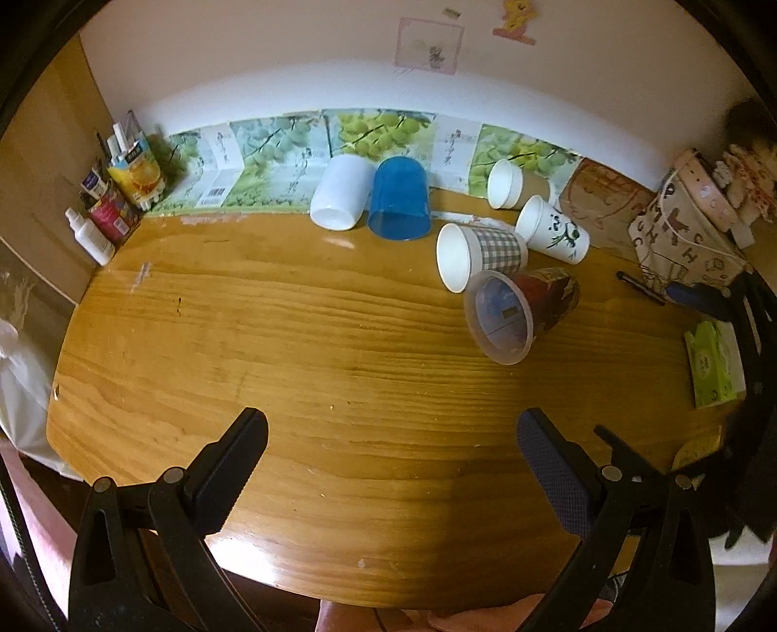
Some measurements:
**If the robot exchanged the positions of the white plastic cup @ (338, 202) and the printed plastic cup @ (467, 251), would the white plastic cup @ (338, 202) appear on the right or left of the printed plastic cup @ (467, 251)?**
right

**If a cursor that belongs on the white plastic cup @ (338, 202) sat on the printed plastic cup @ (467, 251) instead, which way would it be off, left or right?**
right

